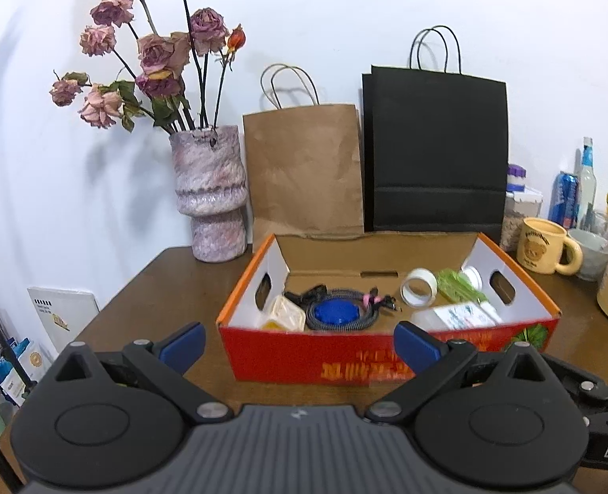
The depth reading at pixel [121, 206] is 62.0cm.
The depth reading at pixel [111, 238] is 65.5cm.
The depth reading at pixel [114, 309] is 38.5cm.
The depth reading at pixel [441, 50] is 45.1cm.
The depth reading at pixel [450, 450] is 4.2cm.
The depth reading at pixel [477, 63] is 44.8cm.
